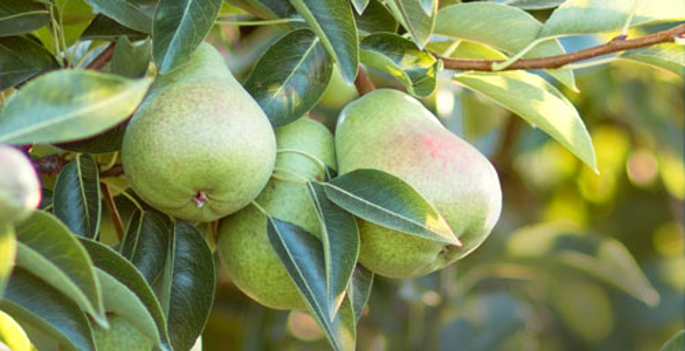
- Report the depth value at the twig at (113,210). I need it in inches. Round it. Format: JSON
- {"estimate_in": 28}
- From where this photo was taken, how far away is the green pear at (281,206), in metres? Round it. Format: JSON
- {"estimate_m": 0.68}
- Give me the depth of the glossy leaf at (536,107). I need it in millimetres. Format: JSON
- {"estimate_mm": 701}
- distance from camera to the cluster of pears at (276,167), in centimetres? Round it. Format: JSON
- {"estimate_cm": 69}
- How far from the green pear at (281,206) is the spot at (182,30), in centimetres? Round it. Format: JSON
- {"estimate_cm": 9}
